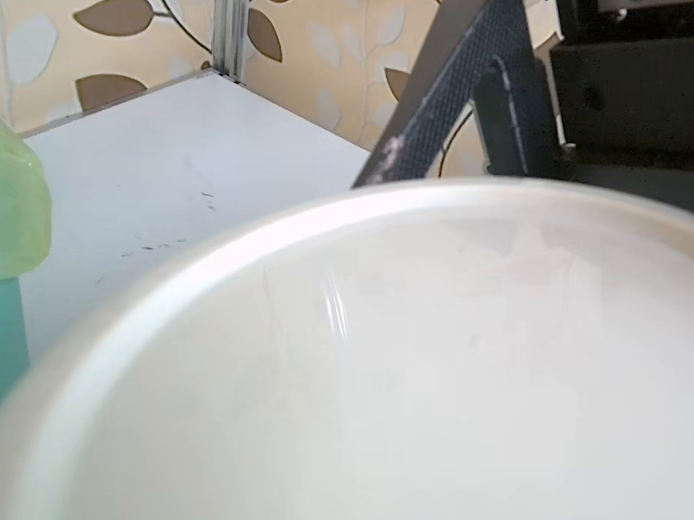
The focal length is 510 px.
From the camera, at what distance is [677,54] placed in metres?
0.10

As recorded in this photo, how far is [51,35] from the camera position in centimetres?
66.2

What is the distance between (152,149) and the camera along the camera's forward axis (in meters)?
0.69

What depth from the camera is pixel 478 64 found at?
0.11 meters

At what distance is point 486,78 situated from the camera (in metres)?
0.12

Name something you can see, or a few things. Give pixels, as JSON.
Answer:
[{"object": "lid", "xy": [462, 407]}]

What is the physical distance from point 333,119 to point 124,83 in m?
0.29

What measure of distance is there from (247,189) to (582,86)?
574mm

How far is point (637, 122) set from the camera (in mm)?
113

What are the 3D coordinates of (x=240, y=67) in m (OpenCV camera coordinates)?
(-0.171, -0.312, 0.907)

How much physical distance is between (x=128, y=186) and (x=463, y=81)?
0.59m

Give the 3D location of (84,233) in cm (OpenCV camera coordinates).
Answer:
(-24.4, -3.0, 58.0)

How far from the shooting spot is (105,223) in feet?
1.94

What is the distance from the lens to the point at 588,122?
0.406ft

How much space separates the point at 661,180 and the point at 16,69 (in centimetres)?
71.3
